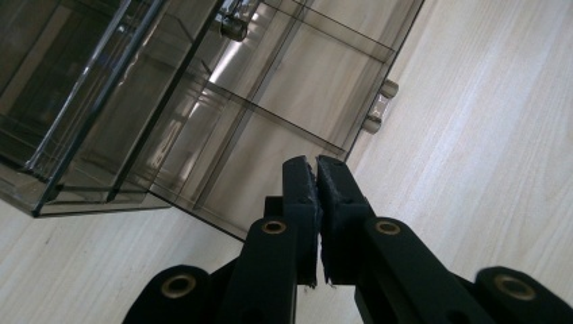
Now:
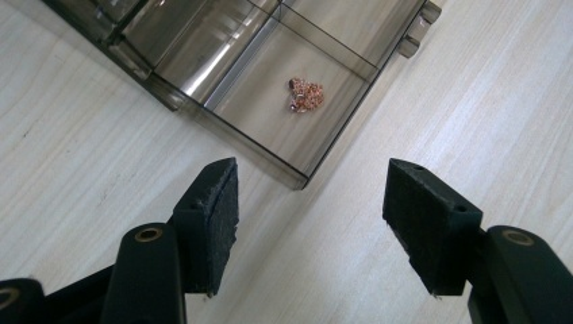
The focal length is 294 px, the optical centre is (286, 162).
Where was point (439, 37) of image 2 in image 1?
[403, 102]
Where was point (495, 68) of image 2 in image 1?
[458, 125]
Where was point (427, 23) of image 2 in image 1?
[387, 99]
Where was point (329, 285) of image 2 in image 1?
out of view
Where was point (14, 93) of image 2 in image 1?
hidden
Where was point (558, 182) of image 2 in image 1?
[527, 226]
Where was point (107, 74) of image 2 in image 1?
hidden
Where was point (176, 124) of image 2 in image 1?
[175, 215]
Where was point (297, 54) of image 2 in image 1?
[274, 138]
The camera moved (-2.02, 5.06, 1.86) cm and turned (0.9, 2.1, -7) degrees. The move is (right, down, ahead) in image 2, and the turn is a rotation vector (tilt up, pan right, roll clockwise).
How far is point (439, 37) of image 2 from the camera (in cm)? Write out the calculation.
In image 1: (403, 102)
Lens distortion: small
Without the rotation = (403, 102) rotated by (-0.9, -2.1, 7) degrees = (396, 121)
Parallax in y = 121 − 37 = 84 px
Pixels from centre = 121 − 162 = -41 px
Depth = (focal length × move down − pixels from centre × move ahead) / parallax = (294 × 5.06 − (-41) × 1.86) / 84 = (1487.64 − (-76.26)) / 84 = 1563.9 / 84 = 18.6 cm
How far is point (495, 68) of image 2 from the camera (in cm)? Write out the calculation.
In image 1: (458, 125)
Lens distortion: small
Without the rotation = (458, 125) rotated by (-0.9, -2.1, 7) degrees = (446, 150)
Parallax in y = 150 − 68 = 82 px
Pixels from centre = 150 − 162 = -12 px
Depth = (focal length × move down − pixels from centre × move ahead) / parallax = (294 × 5.06 − (-12) × 1.86) / 82 = (1487.64 − (-22.32)) / 82 = 1509.96 / 82 = 18.4 cm
